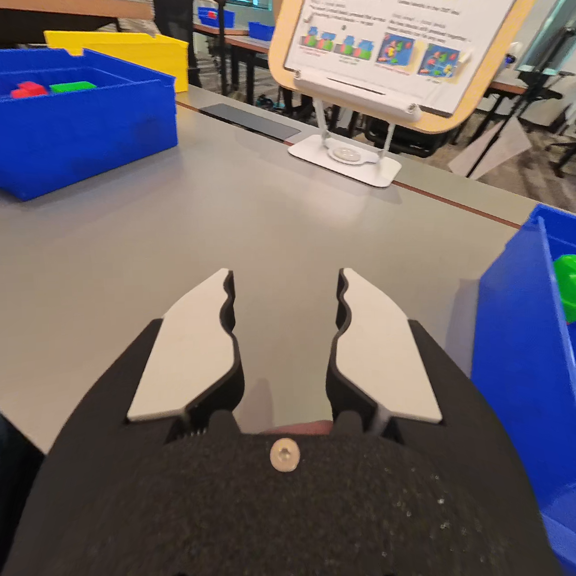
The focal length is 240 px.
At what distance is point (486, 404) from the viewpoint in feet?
0.205

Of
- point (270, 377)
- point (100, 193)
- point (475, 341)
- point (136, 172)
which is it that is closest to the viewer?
point (270, 377)

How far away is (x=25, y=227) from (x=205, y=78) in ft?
15.002

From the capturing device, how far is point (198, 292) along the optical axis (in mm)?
104

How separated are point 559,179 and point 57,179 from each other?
4559 millimetres

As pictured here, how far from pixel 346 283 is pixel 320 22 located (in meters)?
0.498

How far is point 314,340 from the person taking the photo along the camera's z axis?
0.233 meters

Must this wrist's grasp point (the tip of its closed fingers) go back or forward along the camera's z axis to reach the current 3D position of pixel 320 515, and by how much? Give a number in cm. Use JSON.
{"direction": "back", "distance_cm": 10.2}

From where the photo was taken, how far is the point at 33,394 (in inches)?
6.82

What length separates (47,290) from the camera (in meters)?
0.228

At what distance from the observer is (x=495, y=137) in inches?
57.00

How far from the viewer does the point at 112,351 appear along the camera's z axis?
0.200 meters

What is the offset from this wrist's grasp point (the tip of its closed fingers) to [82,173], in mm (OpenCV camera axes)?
(-292, -153, 201)

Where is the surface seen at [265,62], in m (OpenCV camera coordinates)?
(-0.209, -2.083, 2.230)

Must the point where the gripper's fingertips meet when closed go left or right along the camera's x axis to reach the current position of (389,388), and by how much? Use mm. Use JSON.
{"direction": "right", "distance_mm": 28}

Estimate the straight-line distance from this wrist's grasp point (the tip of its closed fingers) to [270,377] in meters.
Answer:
0.106

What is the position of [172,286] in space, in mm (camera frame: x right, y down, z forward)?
(-120, -1, 252)

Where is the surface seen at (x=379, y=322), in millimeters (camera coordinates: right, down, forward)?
(33, 13, 89)

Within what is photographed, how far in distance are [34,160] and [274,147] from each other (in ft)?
1.295

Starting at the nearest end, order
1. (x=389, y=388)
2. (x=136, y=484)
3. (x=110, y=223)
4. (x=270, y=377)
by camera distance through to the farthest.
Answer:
(x=136, y=484) < (x=389, y=388) < (x=270, y=377) < (x=110, y=223)

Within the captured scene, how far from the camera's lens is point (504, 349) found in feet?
0.637

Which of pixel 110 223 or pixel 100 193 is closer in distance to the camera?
pixel 110 223

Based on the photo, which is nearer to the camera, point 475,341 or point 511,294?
point 511,294

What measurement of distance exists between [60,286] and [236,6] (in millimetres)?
7547

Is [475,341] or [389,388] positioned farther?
[475,341]

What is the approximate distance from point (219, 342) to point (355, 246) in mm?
294

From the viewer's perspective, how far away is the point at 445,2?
326mm
